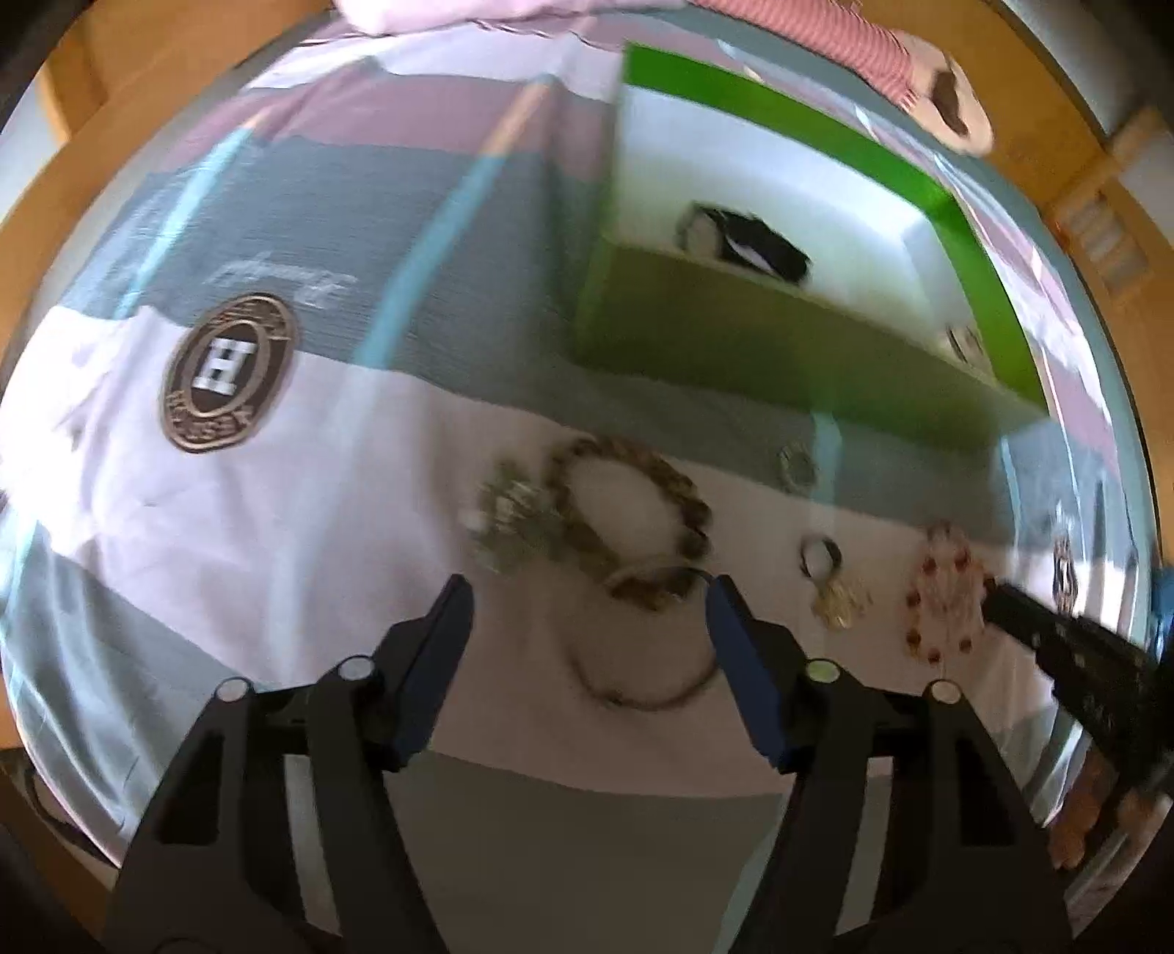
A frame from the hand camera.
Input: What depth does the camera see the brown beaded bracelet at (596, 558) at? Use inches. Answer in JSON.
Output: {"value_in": 6.1}
